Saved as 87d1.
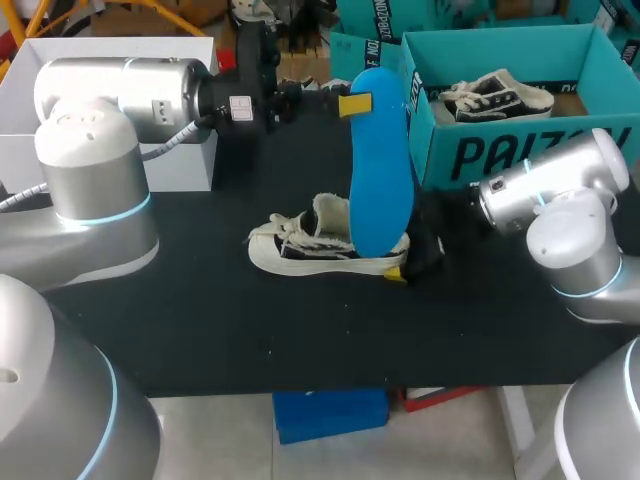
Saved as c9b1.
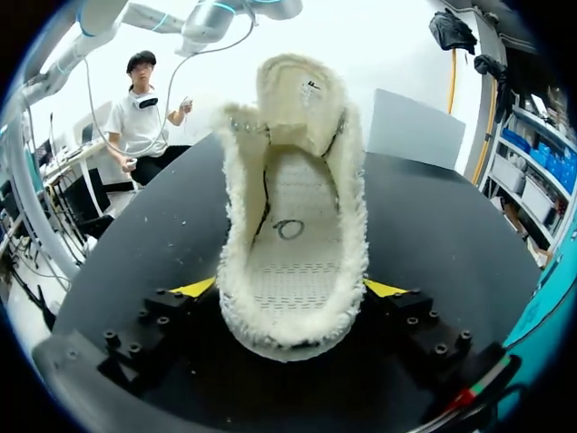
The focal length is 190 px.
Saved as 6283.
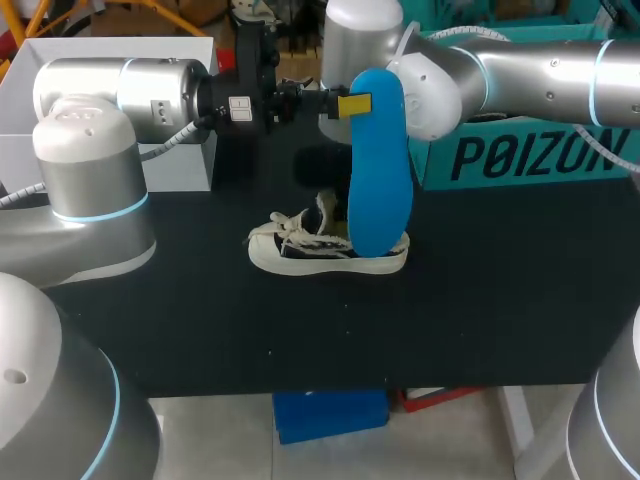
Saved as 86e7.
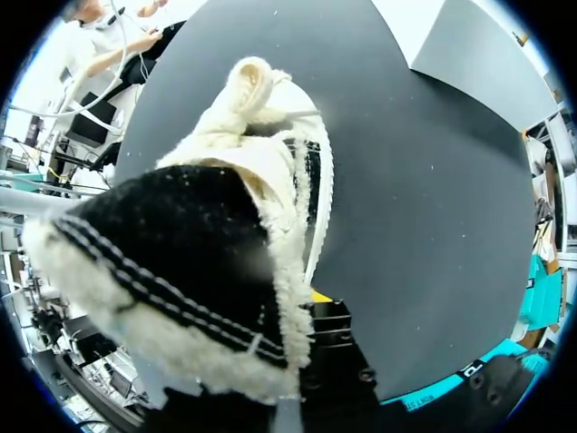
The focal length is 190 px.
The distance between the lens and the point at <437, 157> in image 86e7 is 5 in.
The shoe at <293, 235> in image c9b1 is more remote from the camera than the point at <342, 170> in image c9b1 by 2 in.
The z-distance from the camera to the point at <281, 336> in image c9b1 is 2 in.
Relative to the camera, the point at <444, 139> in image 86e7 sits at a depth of 5 in.
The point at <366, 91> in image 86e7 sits 6 in from the camera.
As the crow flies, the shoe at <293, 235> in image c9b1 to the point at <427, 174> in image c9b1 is 13 in.
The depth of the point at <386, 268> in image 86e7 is 5 in.
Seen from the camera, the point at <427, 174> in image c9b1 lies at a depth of 12 in.
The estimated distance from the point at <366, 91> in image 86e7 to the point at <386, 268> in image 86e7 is 6 in.
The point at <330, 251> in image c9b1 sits 5 in from the camera.
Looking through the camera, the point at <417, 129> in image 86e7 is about 5 in away.
